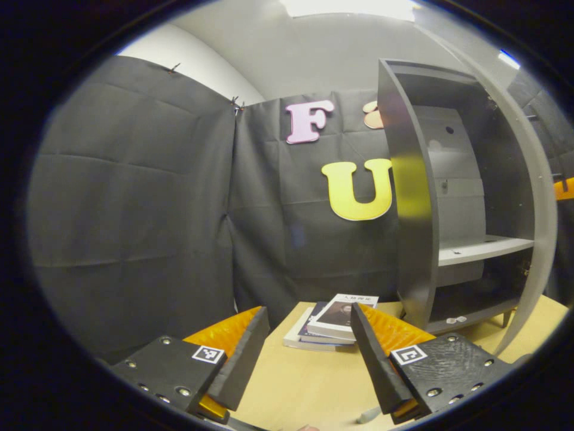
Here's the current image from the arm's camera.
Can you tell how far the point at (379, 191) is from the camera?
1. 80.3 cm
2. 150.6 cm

1. 80.3 cm

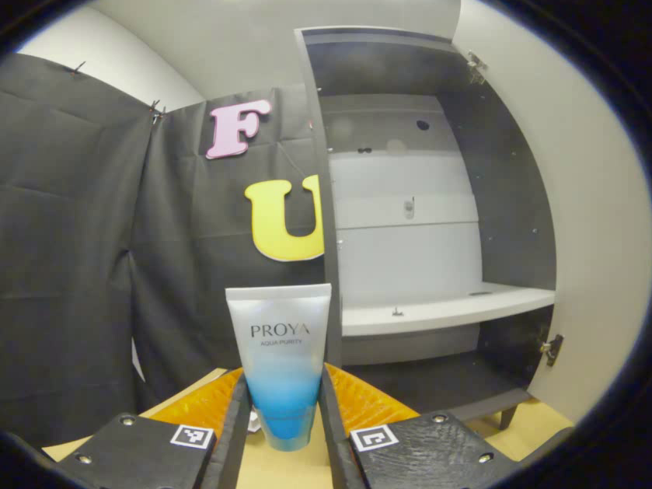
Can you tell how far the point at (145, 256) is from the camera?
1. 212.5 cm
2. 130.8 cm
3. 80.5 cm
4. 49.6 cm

3. 80.5 cm

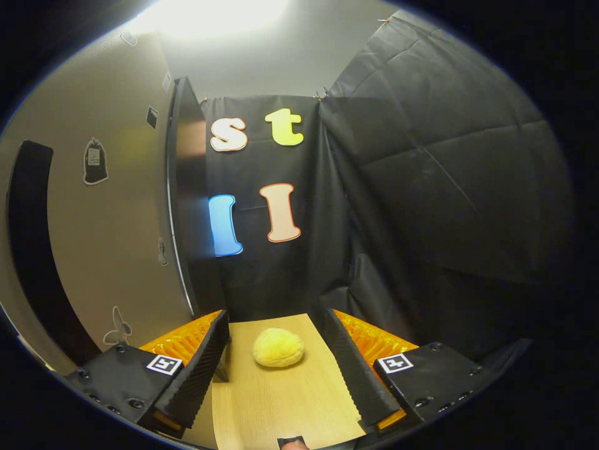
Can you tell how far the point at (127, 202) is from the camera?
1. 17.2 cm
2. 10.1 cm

1. 17.2 cm

